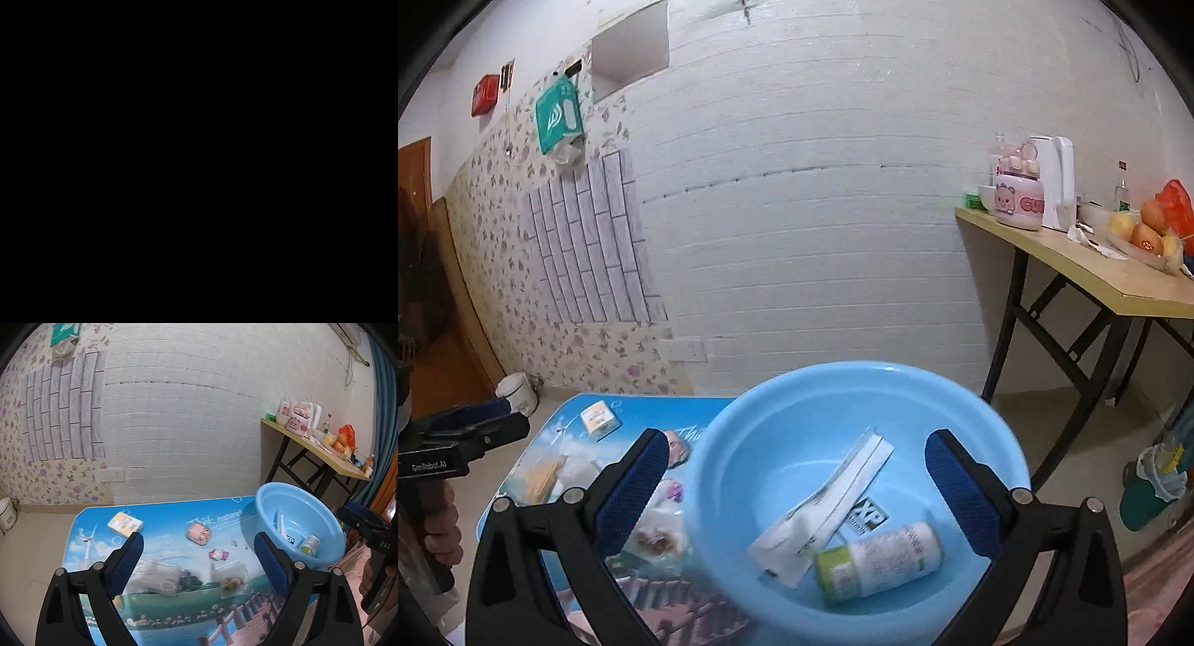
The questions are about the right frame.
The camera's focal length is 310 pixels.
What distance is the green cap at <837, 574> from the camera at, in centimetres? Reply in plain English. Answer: Along the camera's viewing axis, the green cap at <837, 574> is 16.2 cm out.
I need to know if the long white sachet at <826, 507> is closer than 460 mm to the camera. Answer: Yes
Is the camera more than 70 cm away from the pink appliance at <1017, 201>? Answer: No
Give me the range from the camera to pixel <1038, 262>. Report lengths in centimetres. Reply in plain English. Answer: Pixel <1038, 262> appears at a camera distance of 66.9 cm.
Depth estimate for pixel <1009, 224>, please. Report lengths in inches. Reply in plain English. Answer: Relative to the camera, pixel <1009, 224> sits at a depth of 17.3 in.
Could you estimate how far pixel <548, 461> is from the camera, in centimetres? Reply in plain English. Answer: The z-distance from the camera to pixel <548, 461> is 30.6 cm.
